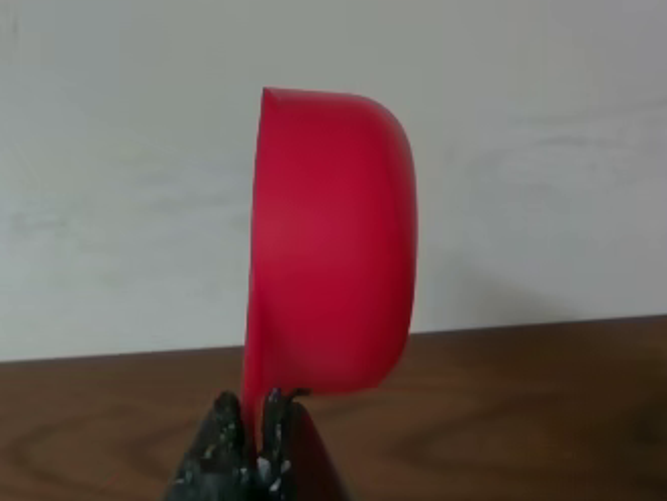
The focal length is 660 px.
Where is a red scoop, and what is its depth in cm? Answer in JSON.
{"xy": [332, 271], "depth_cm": 9.3}
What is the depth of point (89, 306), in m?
0.58
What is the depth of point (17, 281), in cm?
58.4
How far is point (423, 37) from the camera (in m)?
0.38
